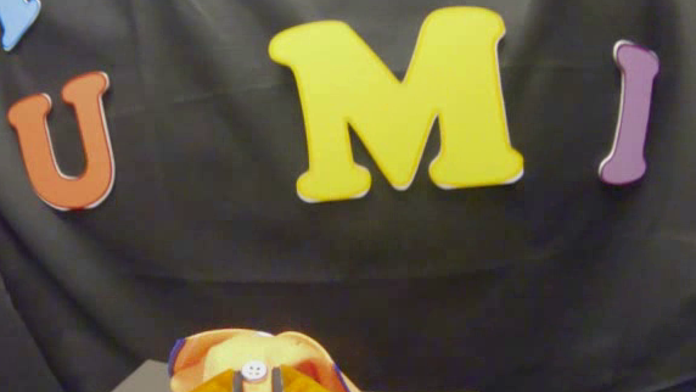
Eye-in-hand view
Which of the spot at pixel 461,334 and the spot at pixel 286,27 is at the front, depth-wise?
the spot at pixel 286,27
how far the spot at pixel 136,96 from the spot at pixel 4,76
0.398 m
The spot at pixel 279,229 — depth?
0.634 m
